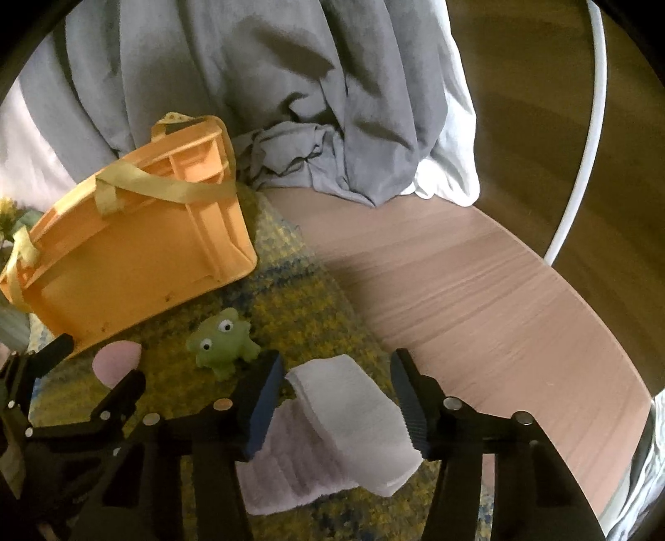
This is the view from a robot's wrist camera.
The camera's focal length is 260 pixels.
camera-to-spot at pixel [269, 100] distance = 31.5 cm
the spot at pixel [452, 131] observed depth = 28.2 cm
which nearer the spot at pixel [171, 271] vs the spot at pixel [513, 363] = The spot at pixel [513, 363]
